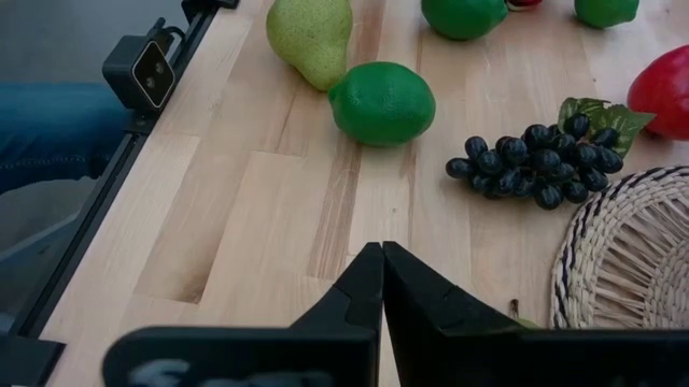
Measured side to side, is the lime at (381,98) larger than 110 millimetres?
Options: No | Yes
No
Estimate the distance from the camera to the red apple at (659,90).
Options: 1017 millimetres | 299 millimetres | 552 millimetres | 162 millimetres
299 millimetres
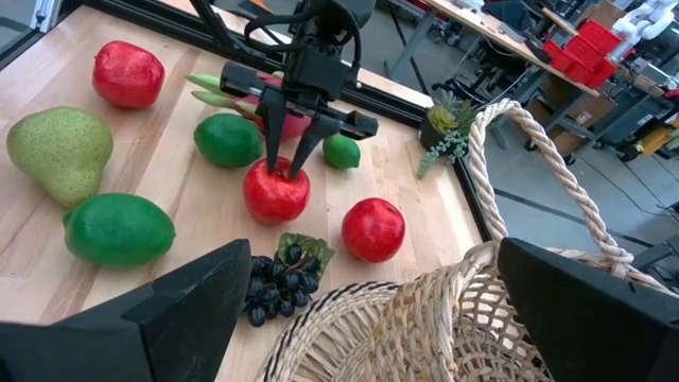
Measured side to side, is the red apple at (274,192) larger than 99 millimetres?
Options: No | Yes
No
Estimate the distance from the camera to the red apple at (274,192).
Options: 225 millimetres | 134 millimetres | 379 millimetres
379 millimetres
